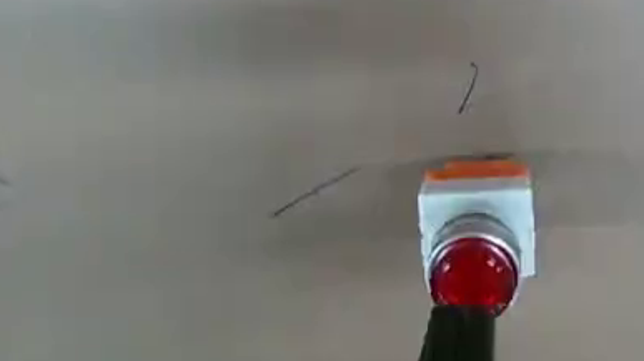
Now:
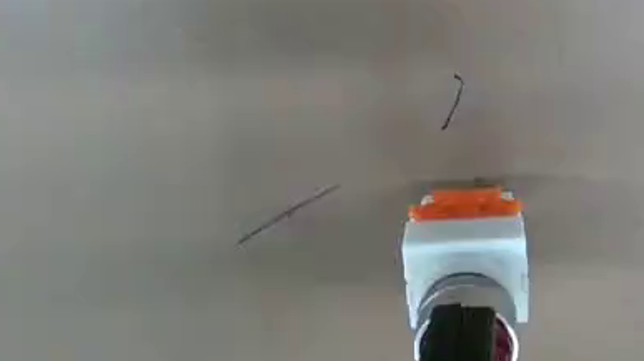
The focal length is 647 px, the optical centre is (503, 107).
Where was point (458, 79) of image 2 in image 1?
[473, 66]
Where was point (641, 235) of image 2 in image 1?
out of view
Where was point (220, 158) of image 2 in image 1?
[249, 140]
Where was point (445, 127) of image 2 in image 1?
[460, 108]
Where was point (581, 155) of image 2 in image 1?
[588, 133]
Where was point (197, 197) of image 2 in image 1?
[227, 177]
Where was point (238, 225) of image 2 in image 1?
[266, 203]
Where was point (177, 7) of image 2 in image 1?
out of view
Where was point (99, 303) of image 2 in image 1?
[135, 279]
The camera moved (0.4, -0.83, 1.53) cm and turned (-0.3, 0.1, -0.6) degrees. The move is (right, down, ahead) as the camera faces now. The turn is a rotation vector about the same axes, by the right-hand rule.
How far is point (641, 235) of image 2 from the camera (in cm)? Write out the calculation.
Match in image 1: out of view, so can't triangulate
Estimated depth ≈ 24.1 cm
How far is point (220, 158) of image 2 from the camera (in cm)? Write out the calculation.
Match in image 1: (249, 140)
Lens distortion: small
With the camera's turn undone = (249, 140) rotated by (0.3, -0.1, 0.6) degrees = (247, 134)
Shift in x = 247 - 220 = 27 px
Pixels from centre = 247 - 503 = -256 px
Depth = (focal length × move right - pixels from centre × move ahead) / shift = (647 × 0.4 - (-256) × 1.53) / 27 = (258.8 - (-391.68)) / 27 = 650.48 / 27 = 24.1 cm
